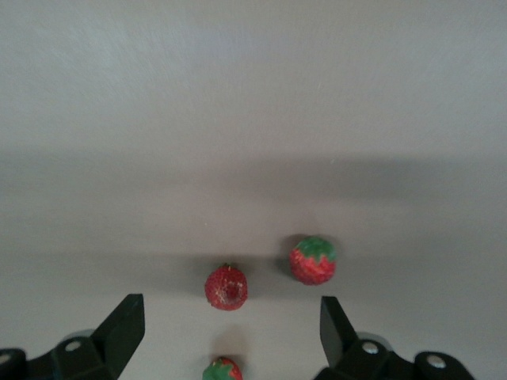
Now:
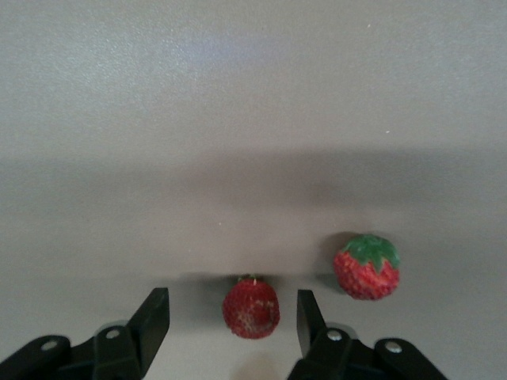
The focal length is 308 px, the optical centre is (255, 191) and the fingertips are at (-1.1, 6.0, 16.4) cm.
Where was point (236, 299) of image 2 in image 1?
[215, 280]
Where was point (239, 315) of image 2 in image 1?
[216, 291]
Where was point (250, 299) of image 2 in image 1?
[225, 280]
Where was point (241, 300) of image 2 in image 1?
[218, 281]
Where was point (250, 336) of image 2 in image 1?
[224, 308]
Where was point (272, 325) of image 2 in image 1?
[240, 300]
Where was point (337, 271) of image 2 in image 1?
[290, 262]
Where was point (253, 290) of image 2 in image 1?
[228, 274]
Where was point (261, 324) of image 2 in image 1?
[231, 298]
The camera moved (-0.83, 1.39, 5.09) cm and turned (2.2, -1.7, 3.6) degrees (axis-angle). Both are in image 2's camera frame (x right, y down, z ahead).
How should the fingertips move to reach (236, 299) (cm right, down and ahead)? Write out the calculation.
In image 1: (215, 280)
Lens distortion: small
Corrected for the turn = (215, 280) rotated by (-2.2, 1.7, -3.6) degrees = (230, 295)
Parallax in x = 230 - 236 = -6 px, too small to triangulate
Estimated depth ≈ 15.9 cm
Right of the camera = (x - centre x) * depth / focal length = (236 - 255) * 15.9 / 308 = -1.0 cm
Down from the camera = (y - centre y) * depth / focal length = (299 - 191) * 15.9 / 308 = 5.6 cm
Offset = (right, down, depth) - fingertips = (-1.0, 5.6, 15.9) - (-1.1, 6.0, 16.4) = (0.1, -0.4, -0.5) cm
Between the fingers? yes
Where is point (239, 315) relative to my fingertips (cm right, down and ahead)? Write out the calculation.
In image 1: (216, 291)
Lens distortion: small
Corrected for the turn = (216, 291) rotated by (-2.2, 1.7, -3.6) degrees = (232, 306)
Parallax in y = 306 - 315 = -9 px, too small to triangulate
Estimated depth ≈ 15.6 cm
Right of the camera = (x - centre x) * depth / focal length = (239 - 255) * 15.6 / 308 = -0.8 cm
Down from the camera = (y - centre y) * depth / focal length = (315 - 191) * 15.6 / 308 = 6.3 cm
Offset = (right, down, depth) - fingertips = (-0.8, 6.3, 15.6) - (-1.1, 6.0, 16.4) = (0.3, 0.3, -0.8) cm
Between the fingers? yes
